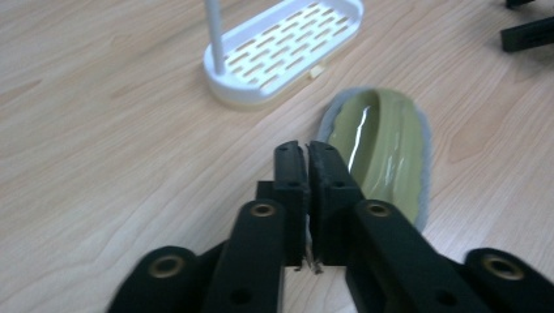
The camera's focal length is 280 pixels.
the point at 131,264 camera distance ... 17 centimetres
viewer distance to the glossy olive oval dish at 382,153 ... 16 centimetres
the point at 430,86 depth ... 26 centimetres
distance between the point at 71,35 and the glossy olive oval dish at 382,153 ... 29 centimetres
